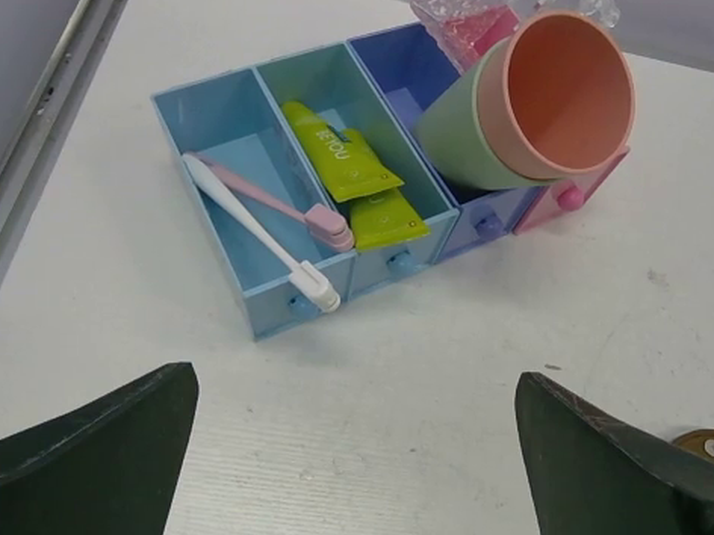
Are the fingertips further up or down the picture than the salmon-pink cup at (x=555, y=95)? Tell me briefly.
The fingertips are further down in the picture.
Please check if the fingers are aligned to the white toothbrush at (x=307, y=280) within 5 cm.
nope
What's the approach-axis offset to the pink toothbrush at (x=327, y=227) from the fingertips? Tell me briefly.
Roughly 17.6 cm ahead of the tips.
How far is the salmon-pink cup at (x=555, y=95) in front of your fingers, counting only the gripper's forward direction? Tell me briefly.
Something like 25.9 cm.
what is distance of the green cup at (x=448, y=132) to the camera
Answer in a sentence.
The camera is 36.7 cm from the green cup at (x=448, y=132).
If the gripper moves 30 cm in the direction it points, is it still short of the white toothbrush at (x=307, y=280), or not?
nope
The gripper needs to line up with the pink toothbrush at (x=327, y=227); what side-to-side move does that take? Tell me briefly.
Approximately 2.4 cm left.
